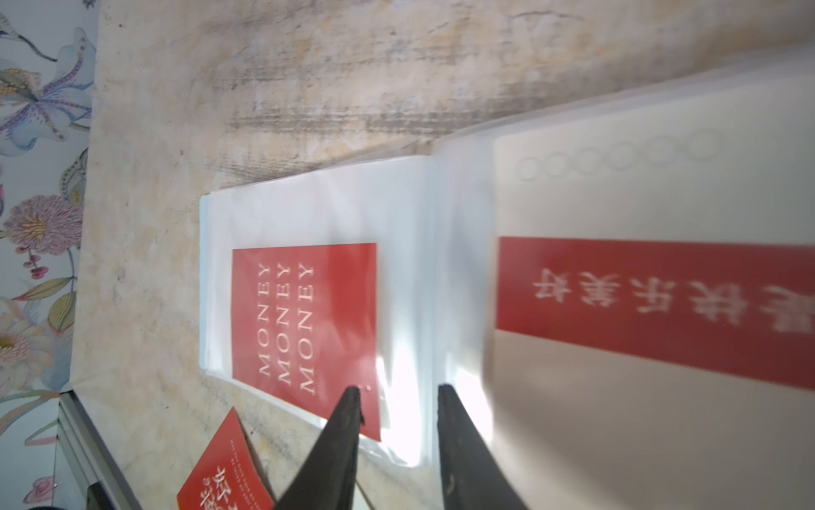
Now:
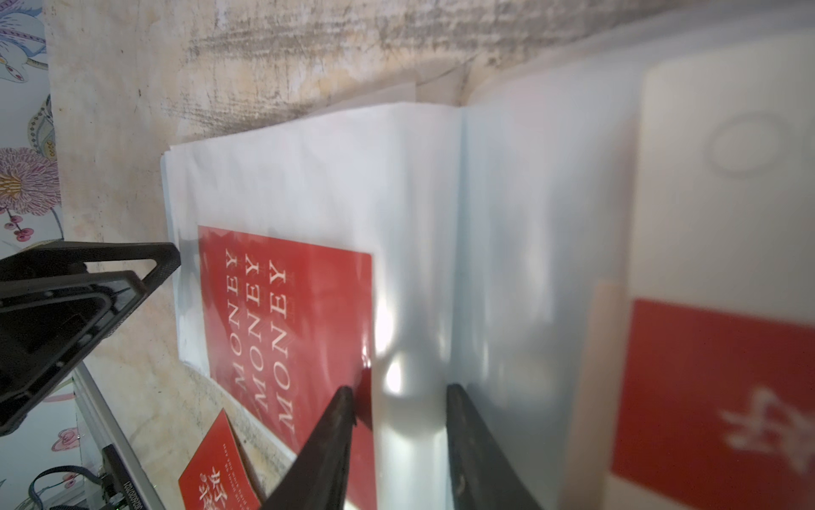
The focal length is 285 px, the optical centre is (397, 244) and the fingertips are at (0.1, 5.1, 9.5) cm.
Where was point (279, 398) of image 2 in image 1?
[301, 369]
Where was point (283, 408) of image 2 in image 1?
[305, 376]
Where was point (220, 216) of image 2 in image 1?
[256, 239]
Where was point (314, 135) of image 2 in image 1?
[342, 177]
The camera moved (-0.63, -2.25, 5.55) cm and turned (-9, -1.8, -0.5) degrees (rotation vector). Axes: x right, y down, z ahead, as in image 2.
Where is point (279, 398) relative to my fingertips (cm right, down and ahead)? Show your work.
Match in image 1: (301, 369)
Lens distortion: small
Without the rotation = (301, 369) rotated by (9, 1.8, 0.5) degrees = (315, 317)
Disparity in y = 317 - 398 = -81 px
Pixels from centre = 317 - 244 = 73 px
Depth = (focal length * move down - pixels from centre * move ahead) / disparity = (285 * (-2.25) - 73 * 5.55) / (-81) = (-641.25 - 405.15) / (-81) = -1046.4 / (-81) = 12.9 cm
Right of the camera ≈ -5.4 cm
Down from the camera ≈ 6.5 cm
From the fingertips = (right, down, depth) - fingertips = (-5.4, 6.5, 12.9) - (0.1, 5.1, 9.5) = (-5.5, 1.4, 3.4) cm
Would the fingertips close on that exact spot? no
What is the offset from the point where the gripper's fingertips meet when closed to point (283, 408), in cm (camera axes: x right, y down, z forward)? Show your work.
Match in image 1: (305, 376)
Lens distortion: small
Without the rotation = (305, 376) rotated by (9, 1.8, 0.5) degrees = (319, 323)
Disparity in y = 323 - 408 = -85 px
Pixels from centre = 323 - 244 = 79 px
Depth = (focal length * move down - pixels from centre * move ahead) / disparity = (285 * (-2.25) - 79 * 5.55) / (-85) = (-641.25 - 438.45) / (-85) = -1079.7 / (-85) = 12.7 cm
Right of the camera ≈ -5.1 cm
Down from the camera ≈ 6.8 cm
From the fingertips = (right, down, depth) - fingertips = (-5.1, 6.8, 12.7) - (0.1, 5.1, 9.5) = (-5.2, 1.7, 3.2) cm
Would the fingertips close on that exact spot? no
